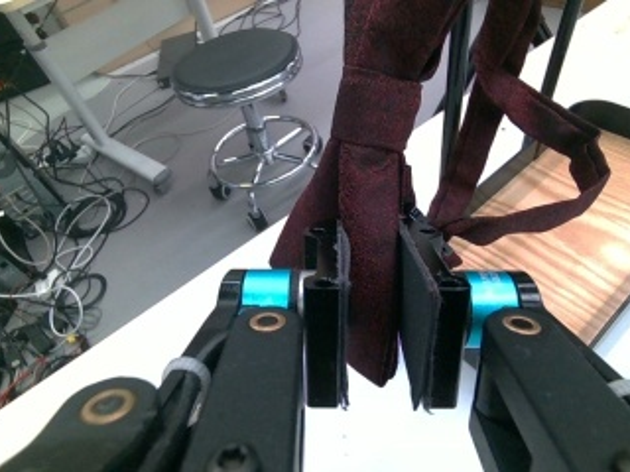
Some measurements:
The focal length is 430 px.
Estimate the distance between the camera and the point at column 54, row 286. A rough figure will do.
I'd say 123 cm.
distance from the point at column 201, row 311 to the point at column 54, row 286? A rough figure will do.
I get 115 cm.
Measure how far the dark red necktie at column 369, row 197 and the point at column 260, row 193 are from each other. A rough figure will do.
Close to 126 cm.
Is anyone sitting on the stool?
No, it's empty.
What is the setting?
It looks like a lab or workshop with a white table and many loose cables on the floor.
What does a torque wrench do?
It tightens a fastener to a chosen torque.
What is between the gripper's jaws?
Dark red patterned fabric
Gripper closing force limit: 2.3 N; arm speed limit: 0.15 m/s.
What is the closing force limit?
The gripper closing force limit is 2.3 N.
